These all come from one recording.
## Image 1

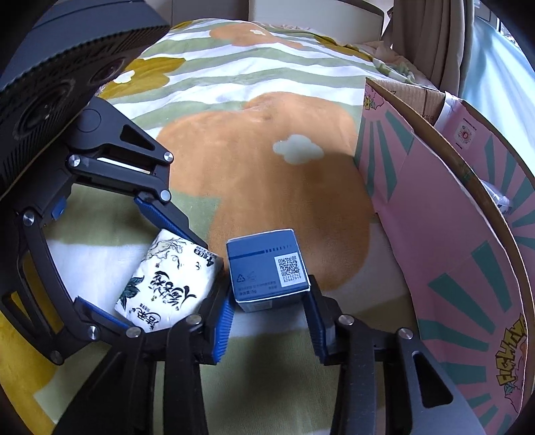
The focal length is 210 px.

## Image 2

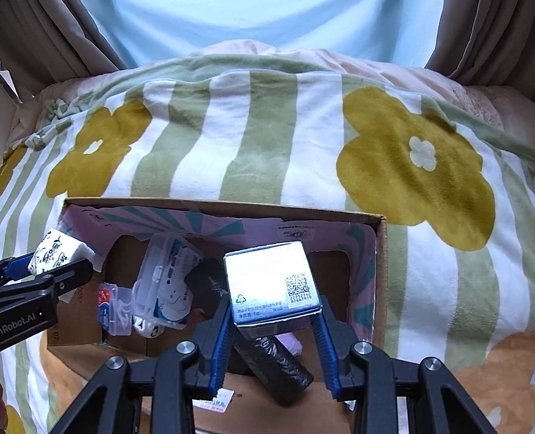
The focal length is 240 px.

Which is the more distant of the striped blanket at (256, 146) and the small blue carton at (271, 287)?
The striped blanket.

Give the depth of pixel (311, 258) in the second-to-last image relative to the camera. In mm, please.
142 mm.

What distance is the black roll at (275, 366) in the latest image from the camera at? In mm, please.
158 mm.

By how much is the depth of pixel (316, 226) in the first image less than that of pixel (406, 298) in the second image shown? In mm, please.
51 mm.

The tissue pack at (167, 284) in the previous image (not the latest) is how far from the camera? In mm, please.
101 mm.

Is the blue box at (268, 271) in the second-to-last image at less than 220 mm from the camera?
Yes.

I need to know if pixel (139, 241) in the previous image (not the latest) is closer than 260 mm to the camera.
Yes.

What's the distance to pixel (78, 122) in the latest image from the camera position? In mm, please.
410 mm.

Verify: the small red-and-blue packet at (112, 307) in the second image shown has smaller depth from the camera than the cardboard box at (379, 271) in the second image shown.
No.

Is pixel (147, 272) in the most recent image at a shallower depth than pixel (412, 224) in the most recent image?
Yes.

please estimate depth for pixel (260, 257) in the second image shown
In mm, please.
112 mm.

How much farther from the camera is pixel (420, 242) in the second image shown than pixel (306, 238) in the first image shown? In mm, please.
68 mm.

